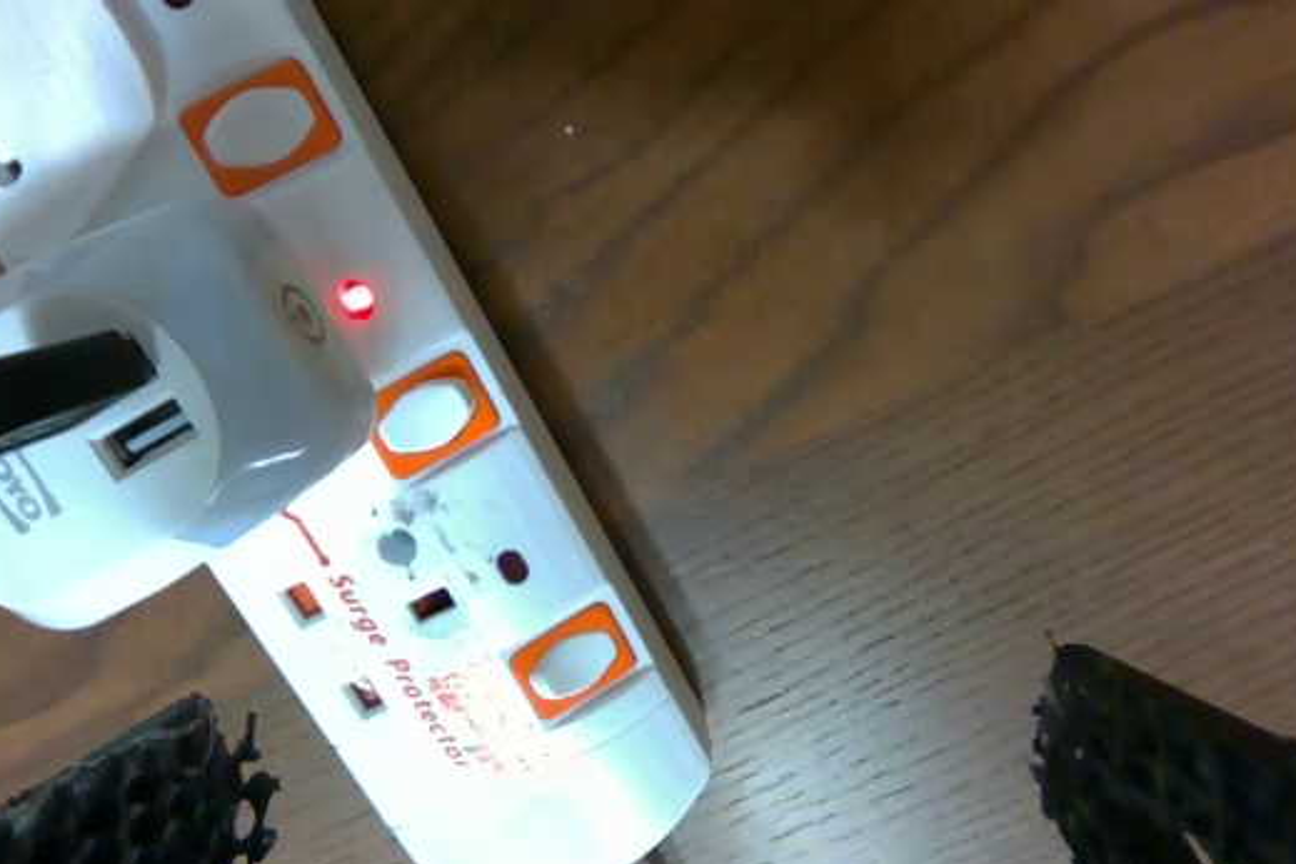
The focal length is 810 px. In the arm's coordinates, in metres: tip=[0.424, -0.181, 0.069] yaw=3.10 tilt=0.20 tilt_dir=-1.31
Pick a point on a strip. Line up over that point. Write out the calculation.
Strip: at (488, 575)
Where the gripper would land: (626, 521)
Gap right in the image ≈ -0.025 m
Gap up in the image ≈ -0.002 m
Image right, in the arm's axes = (cos(yaw), sin(yaw)) = (cos(3.10), sin(3.10)) = (-0.999, 0.042)
Image up, in the arm's axes = (-sin(yaw), cos(yaw)) = (-0.042, -0.999)
Move = gap right × image right + gap up × image up = -0.025 × (-0.999, 0.042) + (-0.002) × (-0.042, -0.999) = (0.025, 0.001) m
Target = tip + move = (0.424, -0.181) + (0.025, 0.001) = (0.449, -0.180) m
Length of the move = √(0.025² + 0.001²) = 0.025 m
Lined up before moving (within 0.02 m)? 0.025 ≥ 0.02, so no
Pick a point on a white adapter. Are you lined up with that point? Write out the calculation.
White adapter: at (138, 475)
Where the gripper would land: (626, 521)
Gap right in the image ≈ -0.065 m
Gap up in the image ≈ 0.026 m
Image right, in the arm's axes = (cos(yaw), sin(yaw)) = (cos(3.10), sin(3.10)) = (-0.999, 0.042)
Image up, in the arm's axes = (-sin(yaw), cos(yaw)) = (-0.042, -0.999)
Move = gap right × image right + gap up × image up = -0.065 × (-0.999, 0.042) + 0.026 × (-0.042, -0.999) = (0.064, -0.029) m
Target = tip + move = (0.424, -0.181) + (0.064, -0.029) = (0.488, -0.210) m
Length of the move = √(0.064² + (-0.029)²) = 0.070 m
Lined up (within 0.02 m)? 0.070 ≥ 0.02, so no
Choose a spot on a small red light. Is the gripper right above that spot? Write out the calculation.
Small red light: at (353, 300)
Where the gripper would land: (626, 521)
Gap right in the image ≈ -0.047 m
Gap up in the image ≈ 0.048 m
Image right, in the arm's axes = (cos(yaw), sin(yaw)) = (cos(3.10), sin(3.10)) = (-0.999, 0.042)
Image up, in the arm's axes = (-sin(yaw), cos(yaw)) = (-0.042, -0.999)
Move = gap right × image right + gap up × image up = -0.047 × (-0.999, 0.042) + 0.048 × (-0.042, -0.999) = (0.045, -0.050) m
Target = tip + move = (0.424, -0.181) + (0.045, -0.050) = (0.469, -0.231) m
Length of the move = √(0.045² + (-0.050)²) = 0.067 m
Lined up (within 0.02 m)? 0.067 ≥ 0.02, so no
